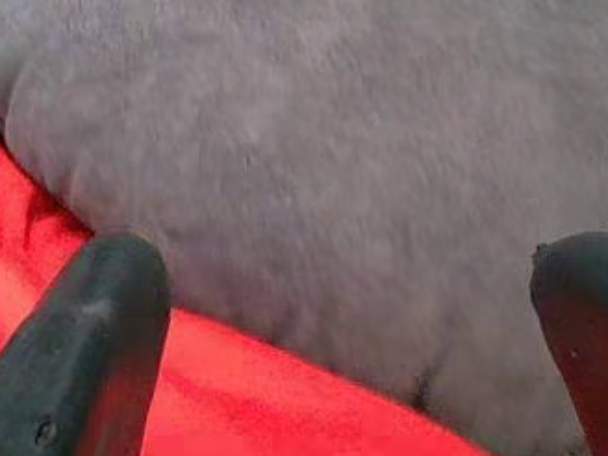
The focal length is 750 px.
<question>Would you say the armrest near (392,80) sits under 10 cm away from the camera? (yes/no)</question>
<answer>no</answer>
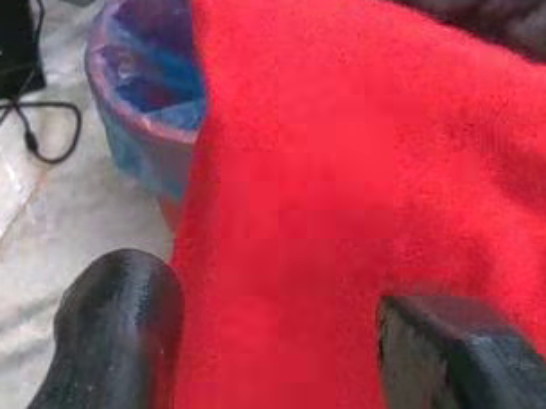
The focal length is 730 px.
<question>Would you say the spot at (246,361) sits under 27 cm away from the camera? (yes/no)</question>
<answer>no</answer>
